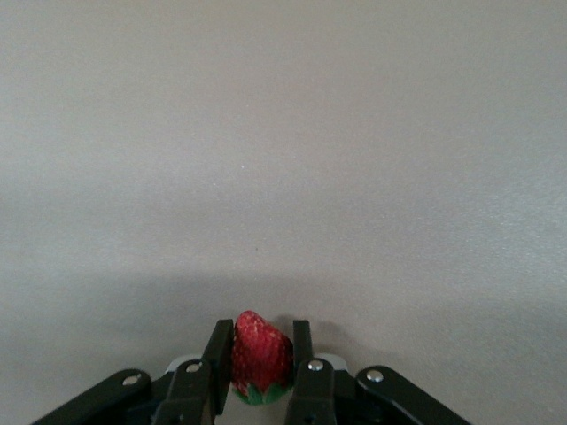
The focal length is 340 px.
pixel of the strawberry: (260, 356)
